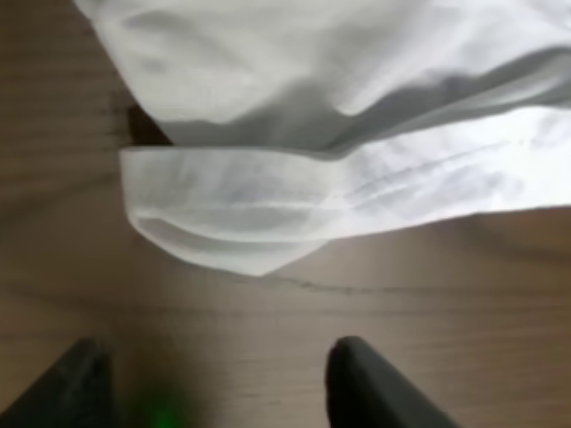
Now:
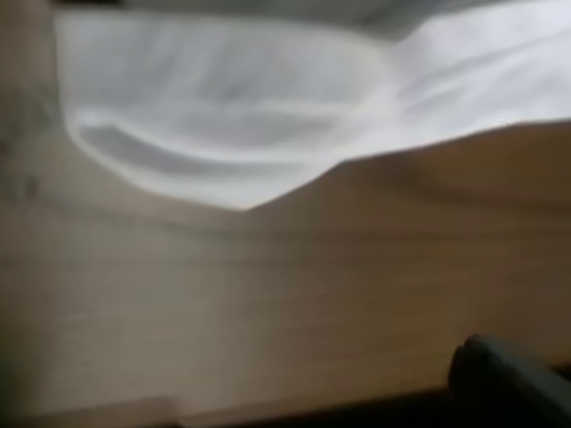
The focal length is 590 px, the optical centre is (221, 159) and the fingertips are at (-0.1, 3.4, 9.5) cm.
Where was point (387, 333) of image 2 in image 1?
[511, 381]
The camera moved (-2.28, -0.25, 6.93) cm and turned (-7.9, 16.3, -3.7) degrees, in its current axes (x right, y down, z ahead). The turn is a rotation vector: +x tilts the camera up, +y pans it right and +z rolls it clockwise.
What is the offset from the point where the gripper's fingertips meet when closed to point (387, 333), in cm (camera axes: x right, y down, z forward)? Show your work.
Match in image 1: (511, 381)
Lens distortion: small
With the camera's turn undone = (511, 381) rotated by (7.9, -16.3, 3.7) degrees = (306, 288)
Shift in x = 306 - 387 = -81 px
Pixels from centre = 306 - 221 = 85 px
Depth = (focal length * move right - pixels from centre * move ahead) / shift = (590 * (-2.28) - 85 * 6.93) / (-81) = (-1345.2 - 589.05) / (-81) = -1934.25 / (-81) = 23.9 cm
Right of the camera = (x - centre x) * depth / focal length = (387 - 221) * 23.9 / 590 = 6.7 cm
Down from the camera = (y - centre y) * depth / focal length = (333 - 159) * 23.9 / 590 = 7.0 cm
Offset = (right, down, depth) - fingertips = (6.7, 7.0, 23.9) - (-0.1, 3.4, 9.5) = (6.8, 3.6, 14.4) cm
Between the fingers? no
